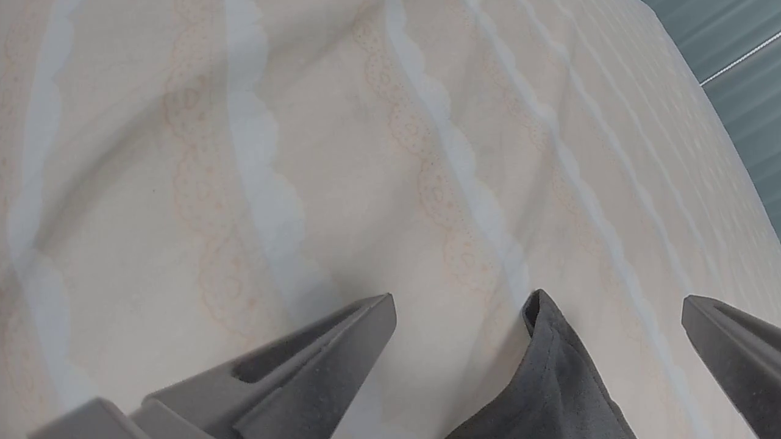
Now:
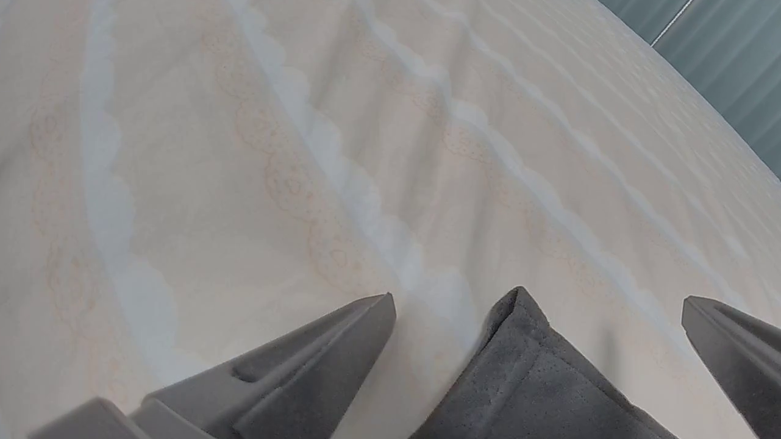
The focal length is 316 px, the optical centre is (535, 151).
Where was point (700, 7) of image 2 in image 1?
[758, 61]
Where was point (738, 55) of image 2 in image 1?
[779, 118]
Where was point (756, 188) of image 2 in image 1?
[759, 254]
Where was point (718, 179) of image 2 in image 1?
[730, 240]
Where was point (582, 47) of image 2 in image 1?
[647, 87]
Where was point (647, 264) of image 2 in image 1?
[663, 306]
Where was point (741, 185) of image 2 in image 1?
[747, 248]
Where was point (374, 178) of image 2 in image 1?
[499, 202]
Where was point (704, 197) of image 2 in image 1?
[715, 256]
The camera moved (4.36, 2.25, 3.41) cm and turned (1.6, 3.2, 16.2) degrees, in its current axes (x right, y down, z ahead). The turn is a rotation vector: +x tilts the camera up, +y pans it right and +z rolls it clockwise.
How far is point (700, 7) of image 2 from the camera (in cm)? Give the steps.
Same point in image 1: (758, 61)
Lens distortion: too large to triangulate
Estimated depth ≈ 114.7 cm
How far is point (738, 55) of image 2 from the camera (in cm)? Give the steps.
Same point in image 1: (779, 118)
Lens distortion: too large to triangulate
Estimated depth ≈ 113.8 cm
